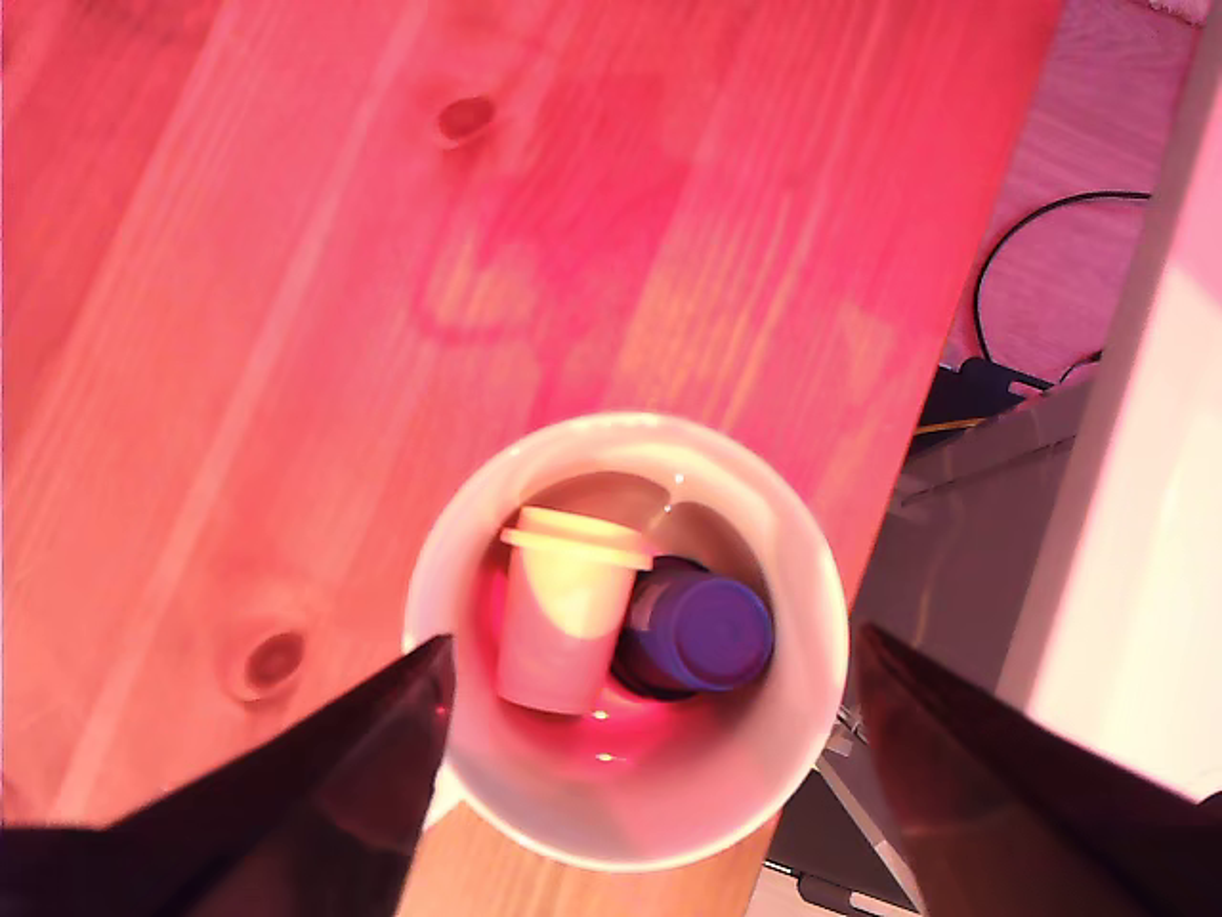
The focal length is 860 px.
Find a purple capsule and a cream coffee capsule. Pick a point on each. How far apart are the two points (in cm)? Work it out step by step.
Purple capsule: at (697, 637), depth: about 17.7 cm
Cream coffee capsule: at (558, 608), depth: about 17.6 cm
Offset in the image plane: about 2.9 cm
Depth offset = 17.7 - 17.6 = 0.1 cm
Distance = sqrt(offset in the image plane^2 + depth offset^2) = sqrt(2.9^2 + 0.1^2) = 2.9 cm
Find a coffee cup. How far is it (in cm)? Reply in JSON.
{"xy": [812, 575], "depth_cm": 16.5}
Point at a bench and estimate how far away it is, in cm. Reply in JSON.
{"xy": [289, 287], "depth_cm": 23.9}
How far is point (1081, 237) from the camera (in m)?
1.047
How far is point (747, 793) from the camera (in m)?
0.162
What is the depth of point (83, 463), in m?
0.233
